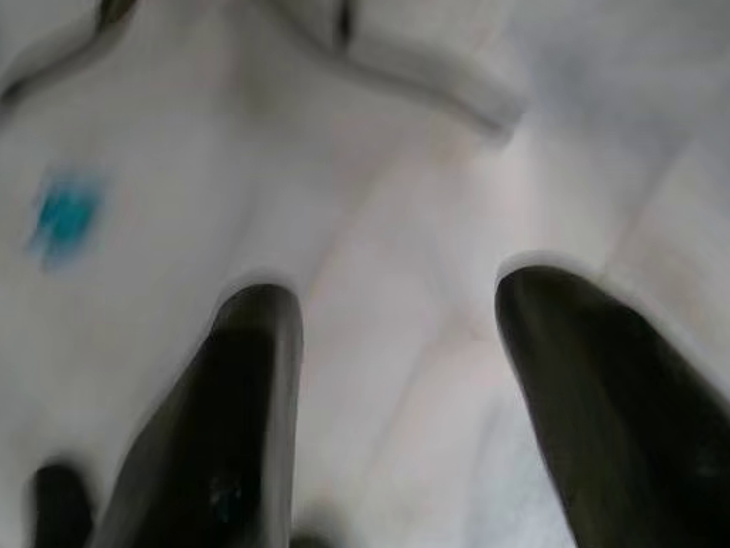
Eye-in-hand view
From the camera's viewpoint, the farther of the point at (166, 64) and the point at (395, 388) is the point at (166, 64).
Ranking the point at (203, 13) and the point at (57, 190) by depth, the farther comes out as the point at (203, 13).
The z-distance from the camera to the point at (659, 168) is 0.75 metres.
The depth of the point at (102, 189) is 0.70 metres.
